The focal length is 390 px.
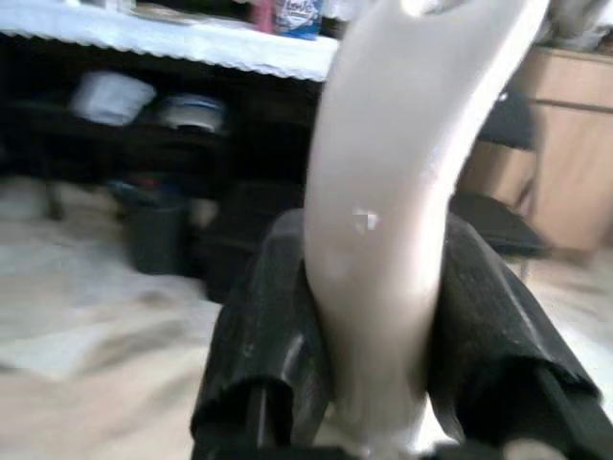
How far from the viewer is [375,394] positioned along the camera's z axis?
67 millimetres

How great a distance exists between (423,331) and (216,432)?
0.156 ft

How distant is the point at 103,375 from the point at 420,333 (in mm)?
1034

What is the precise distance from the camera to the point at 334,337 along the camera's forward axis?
64 mm

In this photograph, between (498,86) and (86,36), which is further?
(86,36)

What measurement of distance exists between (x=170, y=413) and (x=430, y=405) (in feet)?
3.089

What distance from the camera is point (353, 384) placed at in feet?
0.222

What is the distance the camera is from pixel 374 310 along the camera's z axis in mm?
59

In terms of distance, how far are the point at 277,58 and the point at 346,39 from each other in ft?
4.028

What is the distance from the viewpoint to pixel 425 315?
0.201 feet

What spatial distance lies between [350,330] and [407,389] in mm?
16

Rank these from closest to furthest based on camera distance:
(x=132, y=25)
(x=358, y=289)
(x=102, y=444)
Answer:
(x=358, y=289)
(x=102, y=444)
(x=132, y=25)

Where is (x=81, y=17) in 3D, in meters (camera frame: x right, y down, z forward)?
(-0.672, -0.614, 1.152)

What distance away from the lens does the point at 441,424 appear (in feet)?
0.216

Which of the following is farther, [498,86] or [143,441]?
[143,441]

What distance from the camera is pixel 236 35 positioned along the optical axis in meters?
1.186

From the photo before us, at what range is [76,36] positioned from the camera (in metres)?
1.166

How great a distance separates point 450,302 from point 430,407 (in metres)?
0.023

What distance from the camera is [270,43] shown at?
1.196 m

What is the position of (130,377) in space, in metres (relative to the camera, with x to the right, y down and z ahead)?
(-0.417, 0.358, 0.910)

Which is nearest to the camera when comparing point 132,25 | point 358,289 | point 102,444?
point 358,289

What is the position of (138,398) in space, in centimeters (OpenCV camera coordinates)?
(-38.5, 39.3, 87.7)

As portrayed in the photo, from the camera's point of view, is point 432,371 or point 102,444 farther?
point 102,444
